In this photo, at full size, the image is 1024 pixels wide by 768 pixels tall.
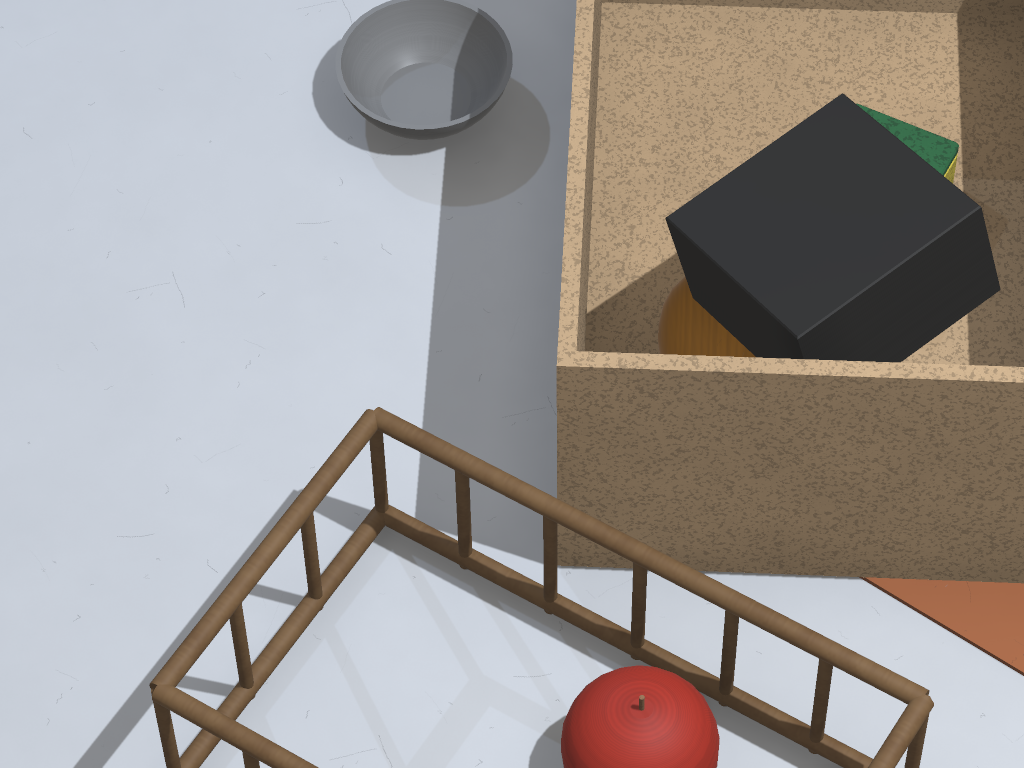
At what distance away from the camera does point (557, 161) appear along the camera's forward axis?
69.63 inches

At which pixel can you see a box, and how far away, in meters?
[835, 245], 1.533 meters

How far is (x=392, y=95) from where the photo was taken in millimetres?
1792

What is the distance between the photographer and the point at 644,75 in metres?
1.796

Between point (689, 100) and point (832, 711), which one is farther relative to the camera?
point (689, 100)

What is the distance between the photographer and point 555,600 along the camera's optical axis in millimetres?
1594

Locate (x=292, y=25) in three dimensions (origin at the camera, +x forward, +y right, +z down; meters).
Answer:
(1.828, -0.123, -0.201)

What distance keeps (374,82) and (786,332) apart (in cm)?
37.3

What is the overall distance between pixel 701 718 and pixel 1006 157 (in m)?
0.418

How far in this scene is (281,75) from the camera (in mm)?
1807

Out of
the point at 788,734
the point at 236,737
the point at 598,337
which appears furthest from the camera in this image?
the point at 598,337

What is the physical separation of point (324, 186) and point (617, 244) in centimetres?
16.4

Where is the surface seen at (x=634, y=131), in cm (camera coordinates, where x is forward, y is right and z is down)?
(177.2, 6.7, -13.7)

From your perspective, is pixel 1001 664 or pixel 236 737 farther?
pixel 1001 664

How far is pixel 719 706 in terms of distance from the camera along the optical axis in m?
1.572

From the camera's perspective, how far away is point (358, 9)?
6.018ft

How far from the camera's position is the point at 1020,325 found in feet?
5.557

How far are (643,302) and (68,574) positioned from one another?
332mm
